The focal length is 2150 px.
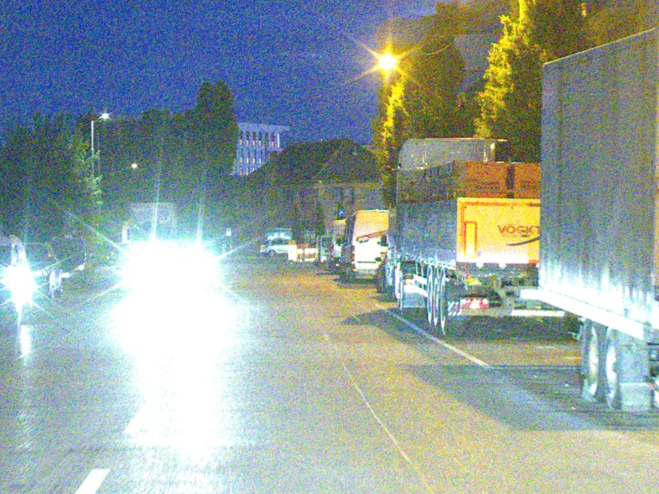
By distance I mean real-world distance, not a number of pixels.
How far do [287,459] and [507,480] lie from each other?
180 centimetres

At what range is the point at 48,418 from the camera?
1874 centimetres

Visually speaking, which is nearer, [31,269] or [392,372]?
[392,372]

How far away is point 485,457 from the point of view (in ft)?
49.5

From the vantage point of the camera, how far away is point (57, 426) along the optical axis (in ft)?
59.0

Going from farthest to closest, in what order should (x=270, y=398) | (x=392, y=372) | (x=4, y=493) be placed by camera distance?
(x=392, y=372)
(x=270, y=398)
(x=4, y=493)

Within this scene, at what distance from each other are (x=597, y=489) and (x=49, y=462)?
392 centimetres

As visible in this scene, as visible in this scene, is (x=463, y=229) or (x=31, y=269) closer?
(x=463, y=229)

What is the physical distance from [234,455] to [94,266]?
60622 millimetres

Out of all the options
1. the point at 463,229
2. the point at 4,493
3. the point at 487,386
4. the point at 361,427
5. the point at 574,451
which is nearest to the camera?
the point at 4,493

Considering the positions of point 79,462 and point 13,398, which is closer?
point 79,462

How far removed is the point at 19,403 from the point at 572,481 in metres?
8.23

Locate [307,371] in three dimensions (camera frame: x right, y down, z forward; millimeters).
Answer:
(-257, 1444, 25060)

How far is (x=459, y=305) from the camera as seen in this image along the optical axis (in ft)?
119

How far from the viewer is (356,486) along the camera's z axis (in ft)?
43.4

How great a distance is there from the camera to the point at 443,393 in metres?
21.7

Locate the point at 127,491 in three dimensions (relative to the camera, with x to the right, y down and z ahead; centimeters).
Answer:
(-121, 146, 1290)

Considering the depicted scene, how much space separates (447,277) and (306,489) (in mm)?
25440

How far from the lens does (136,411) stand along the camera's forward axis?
762 inches

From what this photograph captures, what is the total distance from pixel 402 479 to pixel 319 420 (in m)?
4.82

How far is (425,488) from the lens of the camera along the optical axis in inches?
514

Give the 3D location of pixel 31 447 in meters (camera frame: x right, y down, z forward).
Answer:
(-2.20, 1.47, 15.89)

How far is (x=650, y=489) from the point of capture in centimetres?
1309
